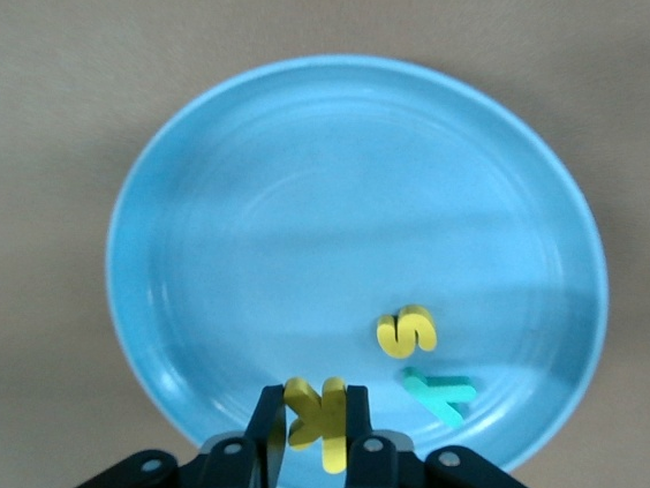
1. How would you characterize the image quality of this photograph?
The image is slightly soft and grainy, but the objects remain easy to distinguish.
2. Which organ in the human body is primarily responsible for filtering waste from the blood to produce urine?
The kidneys filter waste from the blood to produce urine.
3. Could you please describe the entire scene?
A round blue plate rests on a plain brownish-grey surface, with a yellow curved piece and a teal letter-shaped piece lying on it. At the bottom of the view, the two black jaws of a gripper hold another yellow piece that resembles a letter.
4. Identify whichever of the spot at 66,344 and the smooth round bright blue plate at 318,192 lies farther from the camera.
Depth comparison of the spot at 66,344 and the smooth round bright blue plate at 318,192: the farther is the spot at 66,344.
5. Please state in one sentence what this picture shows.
A black gripper holds a yellow letter-shaped piece over a round blue plate on which two other small letter-shaped pieces, one yellow and one teal, are resting.
